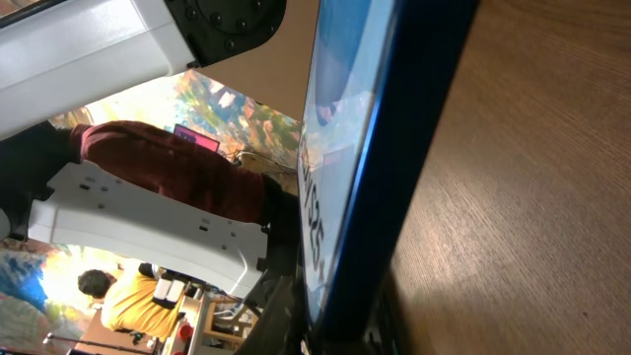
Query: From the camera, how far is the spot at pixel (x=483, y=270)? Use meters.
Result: The spot at pixel (x=483, y=270) sits about 0.288 m away.
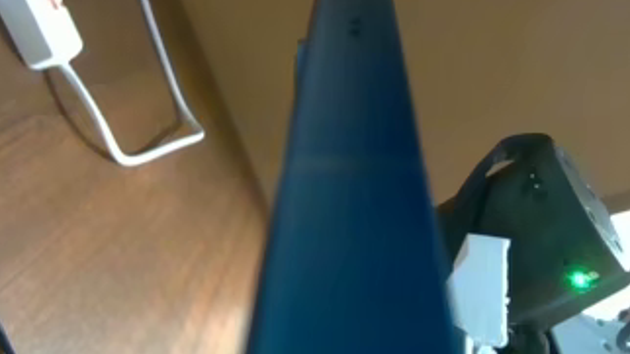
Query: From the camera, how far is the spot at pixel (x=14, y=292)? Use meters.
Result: The spot at pixel (x=14, y=292) sits about 0.405 m away.
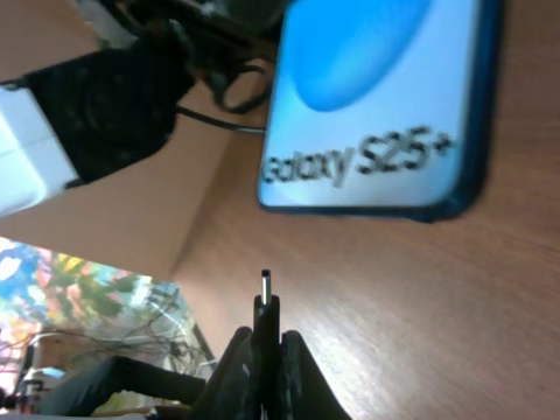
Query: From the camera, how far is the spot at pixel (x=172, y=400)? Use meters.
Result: The spot at pixel (x=172, y=400) sits about 1.570 m away.
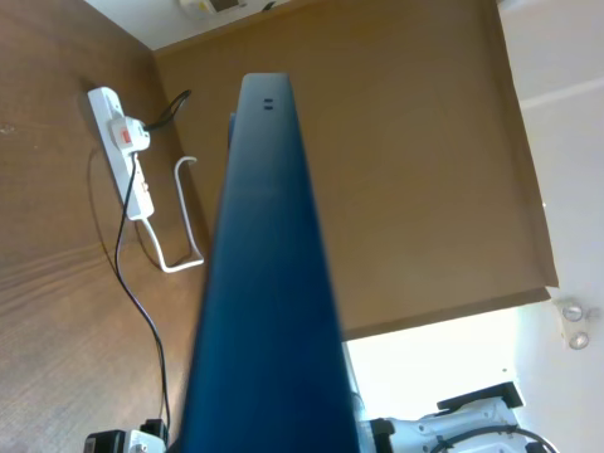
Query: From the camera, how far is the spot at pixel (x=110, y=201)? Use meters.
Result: The spot at pixel (x=110, y=201) sits about 0.568 m away.
